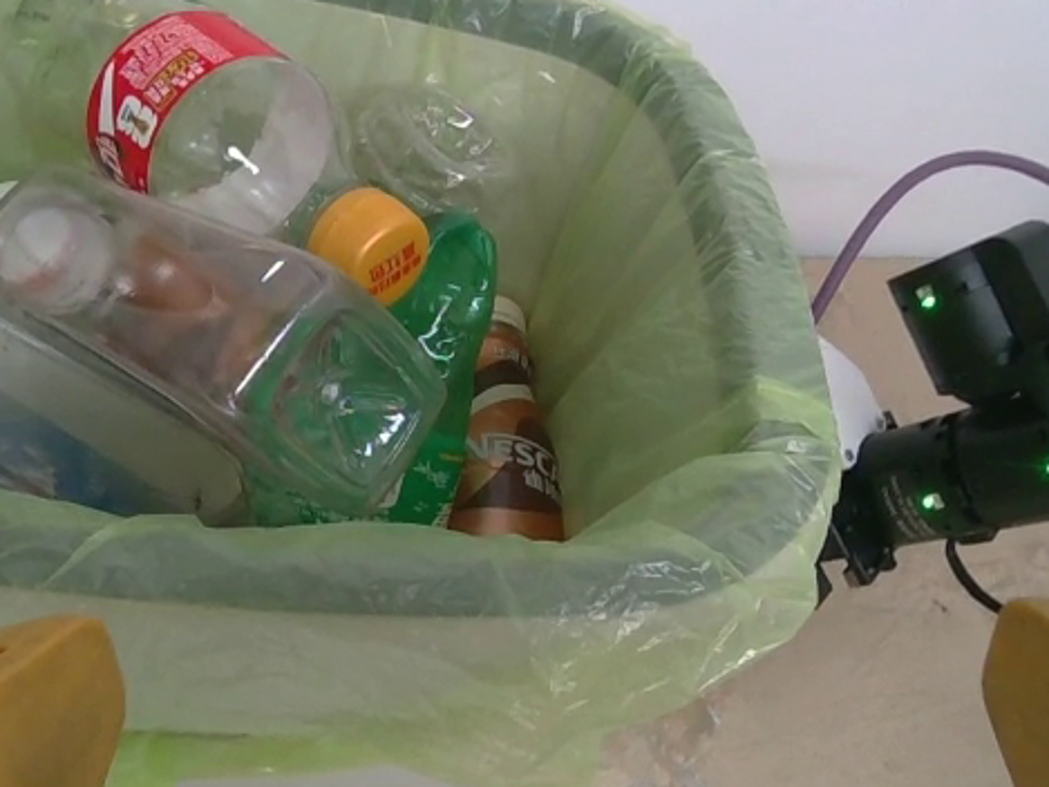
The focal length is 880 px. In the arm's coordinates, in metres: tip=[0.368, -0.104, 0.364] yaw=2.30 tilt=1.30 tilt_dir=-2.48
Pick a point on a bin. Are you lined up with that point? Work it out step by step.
Bin: pixel (479, 662)
Spot straight below the gripper: (476, 780)
Gap right in the picture ~ 0.000 m
Gap up in the picture ~ 0.018 m
Picture right, in the arm's axes = (cos(yaw), sin(yaw)) = (cos(2.30), sin(2.30)) = (-0.666, 0.746)
Picture up, in the arm's axes = (-sin(yaw), cos(yaw)) = (-0.746, -0.666)
Move = gap right * picture right + gap up * picture up = 0.000 * (-0.666, 0.746) + 0.018 * (-0.746, -0.666) = (-0.013, -0.012) m
Target = tip + move = (0.368, -0.104) + (-0.013, -0.012) = (0.355, -0.116) m
Distance to move = sqrt((-0.013)**2 + (-0.012)**2) = 0.018 m
Lined up (within 0.02 m)? 0.018 < 0.02, so yes
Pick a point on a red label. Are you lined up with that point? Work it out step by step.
Red label: pixel (175, 52)
Spot straight below the gripper: (476, 780)
Gap right in the picture ~ -0.092 m
Gap up in the picture ~ 0.172 m
Picture right, in the arm's axes = (cos(yaw), sin(yaw)) = (cos(2.30), sin(2.30)) = (-0.666, 0.746)
Picture up, in the arm's axes = (-sin(yaw), cos(yaw)) = (-0.746, -0.666)
Move = gap right * picture right + gap up * picture up = -0.092 * (-0.666, 0.746) + 0.172 * (-0.746, -0.666) = (-0.067, -0.183) m
Target = tip + move = (0.368, -0.104) + (-0.067, -0.183) = (0.301, -0.287) m
Distance to move = sqrt((-0.067)**2 + (-0.183)**2) = 0.195 m
Lined up (within 0.02 m)? 0.195 >= 0.02, so no
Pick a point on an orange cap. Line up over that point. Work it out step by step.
Orange cap: pixel (370, 233)
Spot straight below the gripper: (476, 780)
Gap right in the picture ~ -0.032 m
Gap up in the picture ~ 0.129 m
Picture right, in the arm's axes = (cos(yaw), sin(yaw)) = (cos(2.30), sin(2.30)) = (-0.666, 0.746)
Picture up, in the arm's axes = (-sin(yaw), cos(yaw)) = (-0.746, -0.666)
Move = gap right * picture right + gap up * picture up = -0.032 * (-0.666, 0.746) + 0.129 * (-0.746, -0.666) = (-0.075, -0.110) m
Target = tip + move = (0.368, -0.104) + (-0.075, -0.110) = (0.293, -0.214) m
Distance to move = sqrt((-0.075)**2 + (-0.110)**2) = 0.133 m
Already lined up (within 0.02 m)? 0.133 >= 0.02, so no
